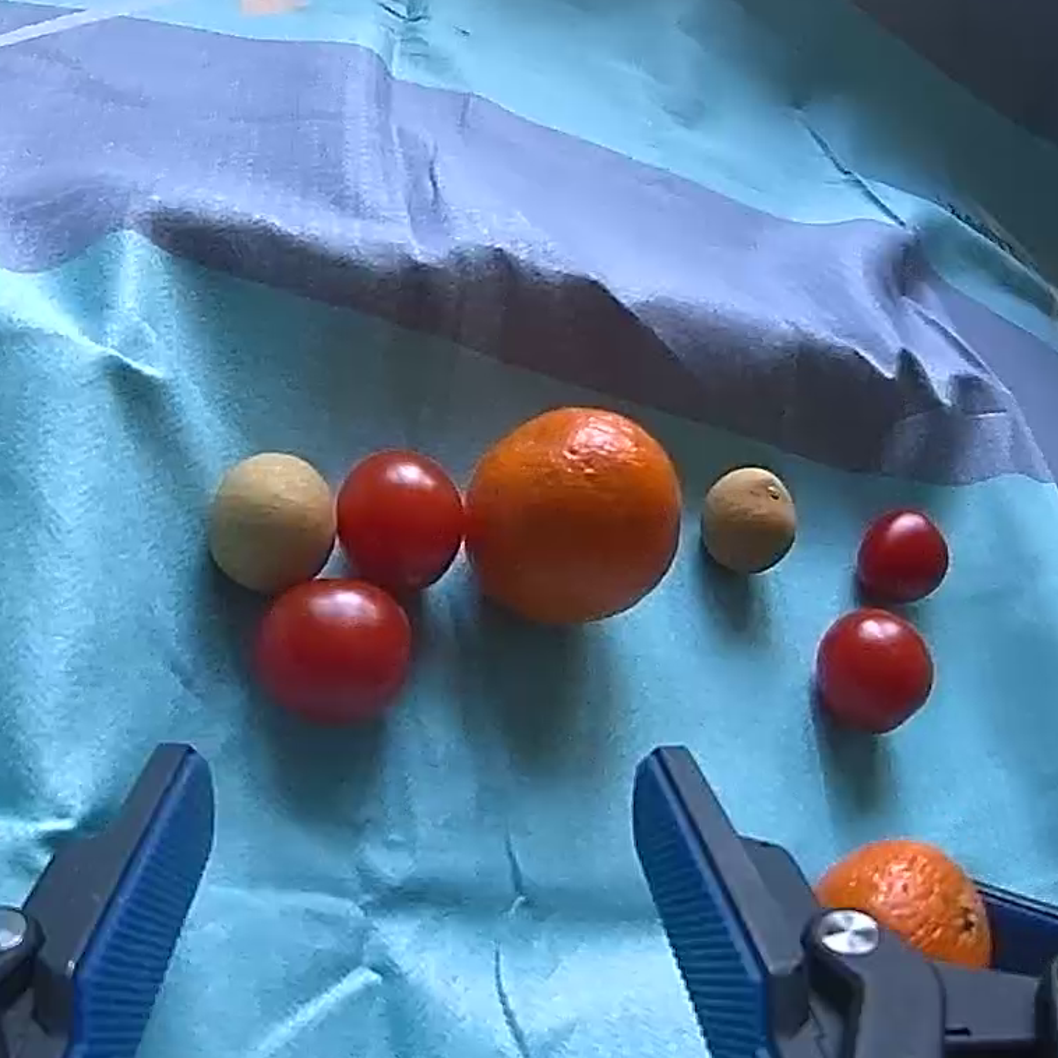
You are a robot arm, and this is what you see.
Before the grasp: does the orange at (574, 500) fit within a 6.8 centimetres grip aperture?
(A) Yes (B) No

A

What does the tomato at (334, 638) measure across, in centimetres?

2.8 centimetres

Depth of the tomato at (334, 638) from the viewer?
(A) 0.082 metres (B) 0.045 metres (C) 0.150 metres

C

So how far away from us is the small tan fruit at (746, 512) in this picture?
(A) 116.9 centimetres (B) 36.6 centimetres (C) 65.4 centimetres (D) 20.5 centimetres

D

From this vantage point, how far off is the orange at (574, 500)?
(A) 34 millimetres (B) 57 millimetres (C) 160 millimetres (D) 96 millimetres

C

